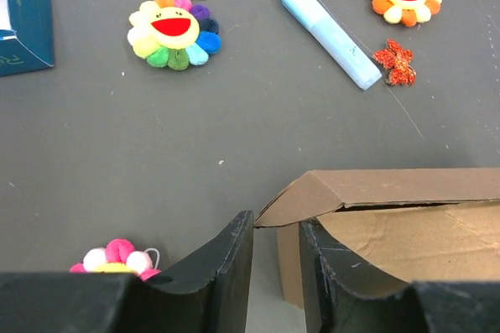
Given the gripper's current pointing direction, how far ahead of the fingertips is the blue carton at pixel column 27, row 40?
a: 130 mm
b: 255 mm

a

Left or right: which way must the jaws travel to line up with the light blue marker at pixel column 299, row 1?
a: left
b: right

b

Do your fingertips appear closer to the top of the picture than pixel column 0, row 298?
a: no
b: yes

b

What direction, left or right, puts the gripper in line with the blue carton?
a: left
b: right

a

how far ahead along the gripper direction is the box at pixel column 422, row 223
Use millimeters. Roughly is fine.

10 mm

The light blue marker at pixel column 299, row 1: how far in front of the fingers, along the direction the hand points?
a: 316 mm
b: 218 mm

b

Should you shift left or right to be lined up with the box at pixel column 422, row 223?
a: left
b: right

b

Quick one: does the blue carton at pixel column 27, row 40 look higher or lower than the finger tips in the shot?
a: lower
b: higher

b

